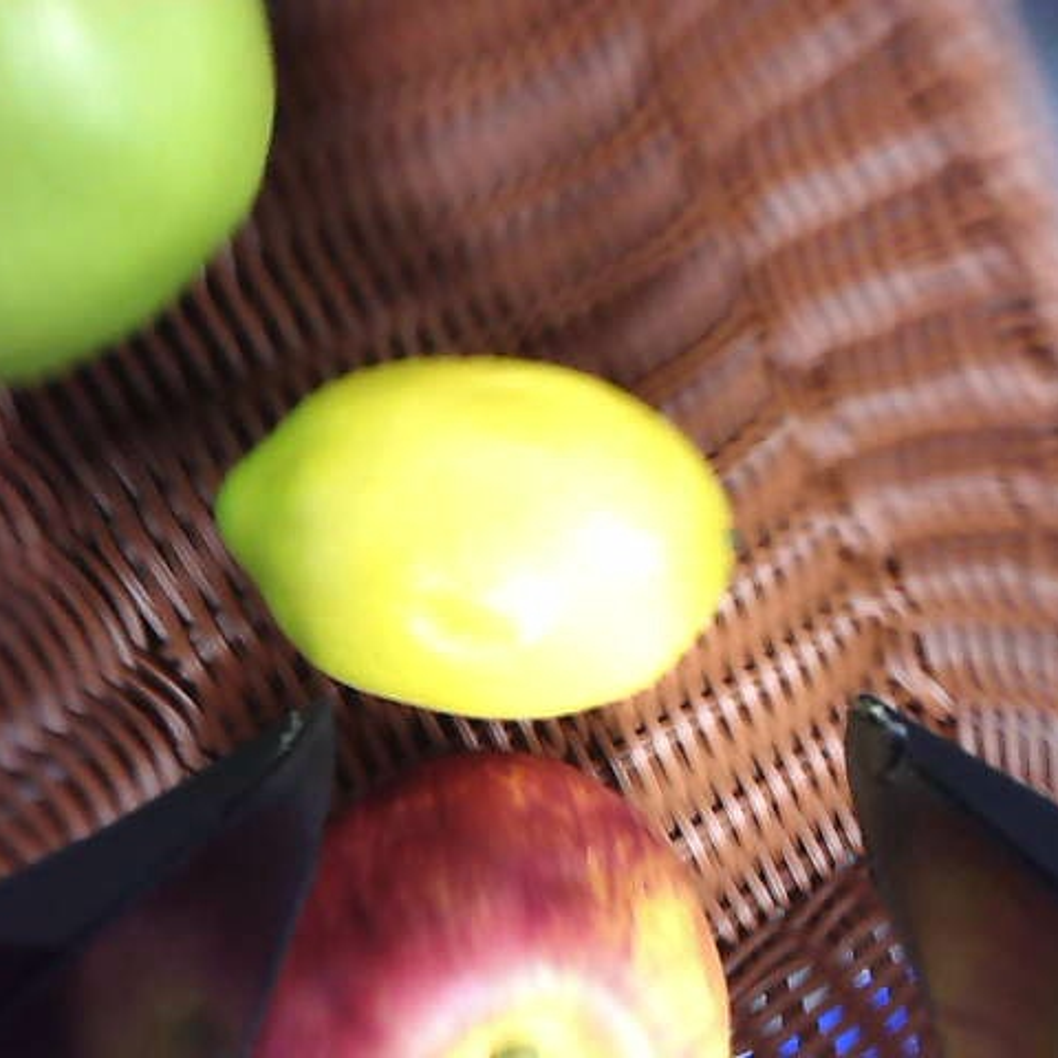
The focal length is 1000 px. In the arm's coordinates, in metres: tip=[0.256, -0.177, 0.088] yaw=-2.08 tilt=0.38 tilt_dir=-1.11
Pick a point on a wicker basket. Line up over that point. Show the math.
Wicker basket: pixel (862, 331)
Where the gripper would land: (565, 701)
Offset right in the image ≈ 0.064 m
Offset up in the image ≈ 0.062 m
Image right, in the arm's axes = (cos(yaw), sin(yaw)) = (cos(-2.08), sin(-2.08)) = (-0.487, -0.873)
Image up, in the arm's axes = (-sin(yaw), cos(yaw)) = (0.873, -0.487)
Move = offset right × image right + offset up × image up = 0.064 × (-0.487, -0.873) + 0.062 × (0.873, -0.487) = (0.023, -0.086) m
New position = tip + move = (0.256, -0.177) + (0.023, -0.086) = (0.279, -0.263) m
Distance to move = √(0.023² + (-0.086)²) = 0.089 m
Lined up to begin with (within 0.02 m)? 0.089 ≥ 0.02, so no
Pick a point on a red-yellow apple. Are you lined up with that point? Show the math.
Red-yellow apple: pixel (501, 913)
Where the gripper would land: (565, 701)
Offset right in the image ≈ -0.011 m
Offset up in the image ≈ -0.027 m
Image right, in the arm's axes = (cos(yaw), sin(yaw)) = (cos(-2.08), sin(-2.08)) = (-0.487, -0.873)
Image up, in the arm's axes = (-sin(yaw), cos(yaw)) = (0.873, -0.487)
Move = offset right × image right + offset up × image up = -0.011 × (-0.487, -0.873) + (-0.027) × (0.873, -0.487) = (-0.018, 0.023) m
New position = tip + move = (0.256, -0.177) + (-0.018, 0.023) = (0.238, -0.154) m
Distance to move = √((-0.018)² + 0.023²) = 0.029 m
Lined up (within 0.02 m)? 0.029 ≥ 0.02, so no
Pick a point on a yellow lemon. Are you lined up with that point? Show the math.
Yellow lemon: pixel (479, 538)
Where the gripper would land: (565, 701)
Offset right in the image ≈ -0.013 m
Offset up in the image ≈ 0.025 m
Image right, in the arm's axes = (cos(yaw), sin(yaw)) = (cos(-2.08), sin(-2.08)) = (-0.487, -0.873)
Image up, in the arm's axes = (-sin(yaw), cos(yaw)) = (0.873, -0.487)
Move = offset right × image right + offset up × image up = -0.013 × (-0.487, -0.873) + 0.025 × (0.873, -0.487) = (0.028, -0.001) m
New position = tip + move = (0.256, -0.177) + (0.028, -0.001) = (0.284, -0.178) m
Distance to move = √(0.028² + (-0.001)²) = 0.028 m
Lined up (within 0.02 m)? 0.028 ≥ 0.02, so no
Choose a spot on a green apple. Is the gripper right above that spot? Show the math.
Green apple: pixel (62, 166)
Where the gripper would land: (565, 701)
Offset right in the image ≈ -0.064 m
Offset up in the image ≈ 0.071 m
Image right, in the arm's axes = (cos(yaw), sin(yaw)) = (cos(-2.08), sin(-2.08)) = (-0.487, -0.873)
Image up, in the arm's axes = (-sin(yaw), cos(yaw)) = (0.873, -0.487)
Move = offset right × image right + offset up × image up = -0.064 × (-0.487, -0.873) + 0.071 × (0.873, -0.487) = (0.093, 0.021) m
New position = tip + move = (0.256, -0.177) + (0.093, 0.021) = (0.349, -0.156) m
Distance to move = √(0.093² + 0.021²) = 0.095 m
Lined up (within 0.02 m)? 0.095 ≥ 0.02, so no
